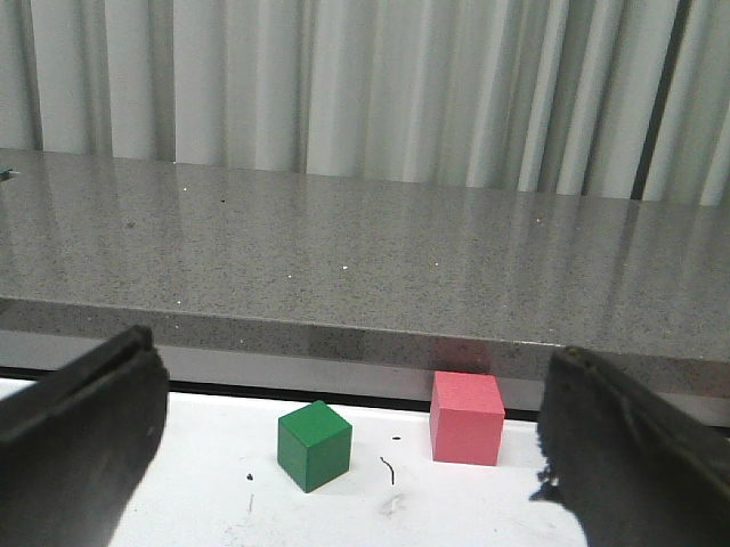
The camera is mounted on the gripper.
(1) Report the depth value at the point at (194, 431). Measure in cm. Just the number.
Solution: 54.7
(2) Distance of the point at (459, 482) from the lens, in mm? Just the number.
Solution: 506
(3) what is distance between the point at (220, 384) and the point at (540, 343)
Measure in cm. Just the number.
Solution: 33.9
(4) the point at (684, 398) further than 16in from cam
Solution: yes
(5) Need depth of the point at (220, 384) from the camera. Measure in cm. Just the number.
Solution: 60.9
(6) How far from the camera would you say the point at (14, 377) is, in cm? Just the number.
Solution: 60.9
